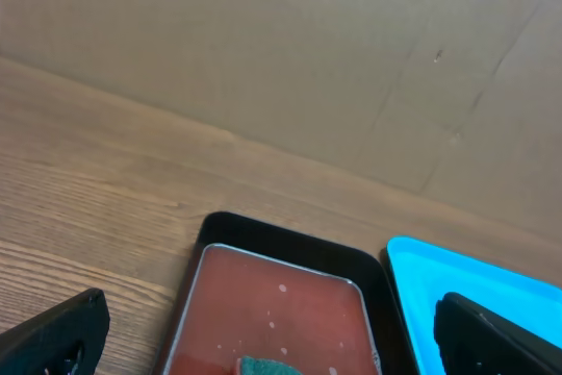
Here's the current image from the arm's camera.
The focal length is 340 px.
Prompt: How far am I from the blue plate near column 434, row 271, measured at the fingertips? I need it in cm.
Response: 40.4

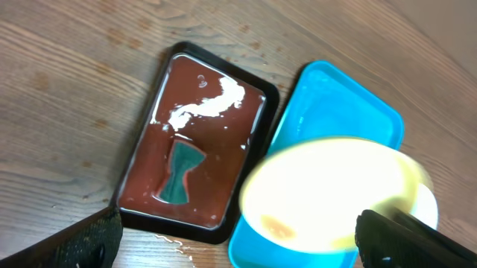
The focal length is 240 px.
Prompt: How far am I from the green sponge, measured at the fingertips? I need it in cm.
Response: 29.7

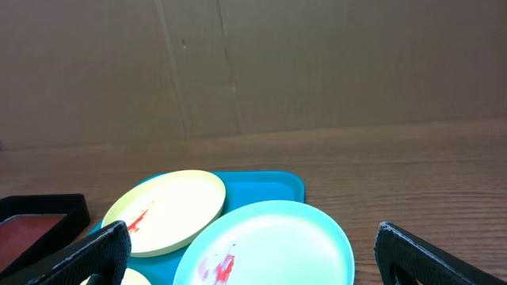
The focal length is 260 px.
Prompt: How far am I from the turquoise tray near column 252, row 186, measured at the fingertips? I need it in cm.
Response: 33.7

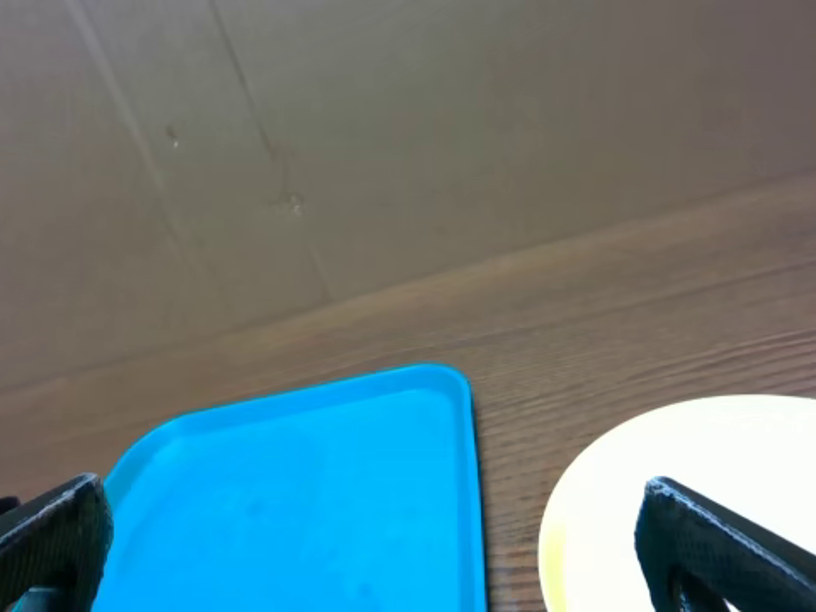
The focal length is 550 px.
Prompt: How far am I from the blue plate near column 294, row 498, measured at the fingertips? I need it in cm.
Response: 29.3

